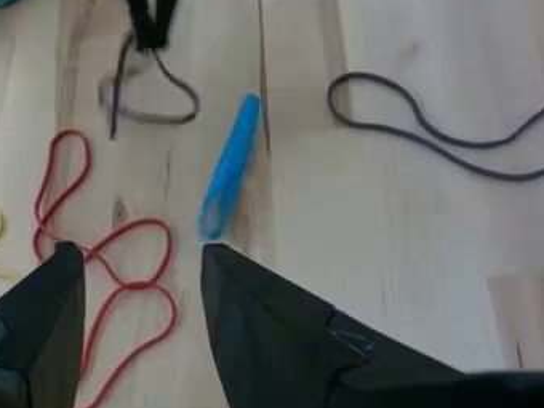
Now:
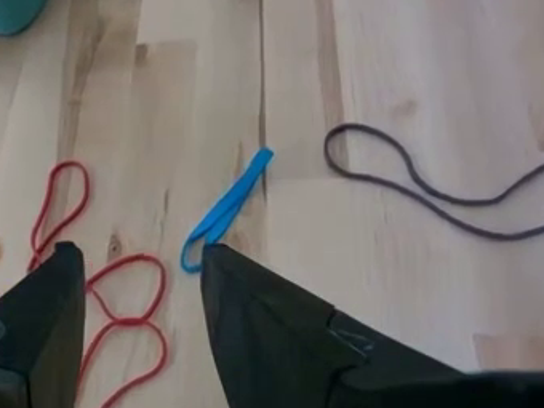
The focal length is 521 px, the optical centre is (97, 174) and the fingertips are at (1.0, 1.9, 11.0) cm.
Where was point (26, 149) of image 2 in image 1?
[24, 120]
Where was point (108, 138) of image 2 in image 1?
[106, 104]
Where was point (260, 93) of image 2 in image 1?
[259, 49]
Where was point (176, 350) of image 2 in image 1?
[186, 310]
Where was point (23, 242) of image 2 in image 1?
[27, 213]
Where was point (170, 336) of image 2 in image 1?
[179, 297]
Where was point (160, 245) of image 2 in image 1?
[165, 208]
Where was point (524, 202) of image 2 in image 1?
[535, 141]
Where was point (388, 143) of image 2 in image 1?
[393, 90]
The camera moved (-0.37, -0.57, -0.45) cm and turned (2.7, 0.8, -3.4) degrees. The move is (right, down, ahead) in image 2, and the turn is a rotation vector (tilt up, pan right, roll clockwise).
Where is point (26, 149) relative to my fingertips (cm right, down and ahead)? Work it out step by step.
In image 1: (24, 120)
Lens distortion: small
Without the rotation = (24, 120) rotated by (-2.7, -0.8, 3.4) degrees = (19, 140)
Shift in y = 140 - 149 = -9 px, too small to triangulate
Estimated depth ≈ 35.6 cm
Right of the camera = (x - centre x) × depth / focal length = (26 - 97) × 35.6 / 521 = -4.9 cm
Down from the camera = (y - centre y) × depth / focal length = (149 - 174) × 35.6 / 521 = -1.7 cm
Offset = (right, down, depth) - fingertips = (-4.9, -1.7, 35.6) - (1.0, 1.9, 11.0) = (-5.9, -3.6, 24.6) cm
Would the fingertips close on that exact spot? no
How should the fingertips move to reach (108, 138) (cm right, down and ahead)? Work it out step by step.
In image 1: (106, 104)
Lens distortion: small
Without the rotation = (106, 104) rotated by (-2.7, -0.8, 3.4) degrees = (102, 129)
Shift in y = 129 - 138 = -9 px, too small to triangulate
Estimated depth ≈ 34.0 cm
Right of the camera = (x - centre x) × depth / focal length = (108 - 97) × 34.0 / 521 = 0.7 cm
Down from the camera = (y - centre y) × depth / focal length = (138 - 174) × 34.0 / 521 = -2.3 cm
Offset = (right, down, depth) - fingertips = (0.7, -2.3, 34.0) - (1.0, 1.9, 11.0) = (-0.3, -4.2, 23.0) cm
Would the fingertips close on that exact spot? no
